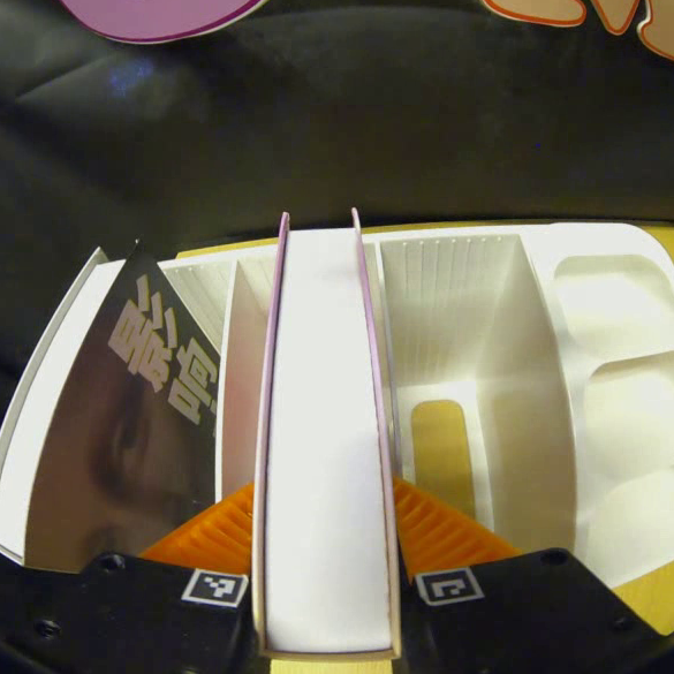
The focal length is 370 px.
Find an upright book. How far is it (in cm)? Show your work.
Pixel: (325, 444)
Endpoints: (258, 435), (391, 435)
Size in pixels = 391 - 258 = 133 px
Real size ≈ 4.3 cm
Distance = focal length · real size / size in pixels = 370 · 4.3 / 133 = 12.0 cm
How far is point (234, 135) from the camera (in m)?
0.289
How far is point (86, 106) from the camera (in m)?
0.231
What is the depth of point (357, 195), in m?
0.365
